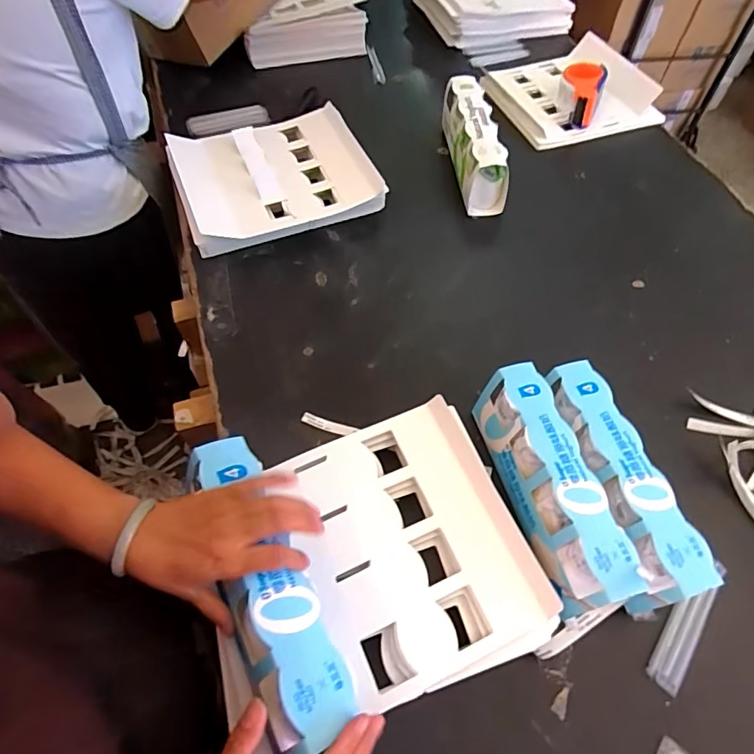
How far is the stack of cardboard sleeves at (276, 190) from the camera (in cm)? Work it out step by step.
Opposite edges: (180, 200), (364, 150)
Real size ≈ 32.8 cm
Size in pixels = √((364 − 180)² + (200 − 150)²) = 191 px
Focal length ≈ 480 px
Distance from the camera = focal length × real size ÷ size in pixels = 480 × 32.8 ÷ 191 = 82.4 cm
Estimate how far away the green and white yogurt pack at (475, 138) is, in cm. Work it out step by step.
Opposite edges: (456, 75), (497, 216)
Real size ≈ 26.4 cm
Size in pixels = √((497 − 456)² + (216 − 75)²) = 147 px
Distance from the camera = focal length × real size ÷ size in pixels = 480 × 26.4 ÷ 147 = 86.2 cm
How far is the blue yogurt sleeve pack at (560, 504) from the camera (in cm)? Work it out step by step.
Opposite edges: (494, 373), (613, 604)
Real size ≈ 29.8 cm
Size in pixels = √((613 − 494)² + (604 − 373)²) = 260 px
Distance from the camera = focal length × real size ÷ size in pixels = 480 × 29.8 ÷ 260 = 55.0 cm
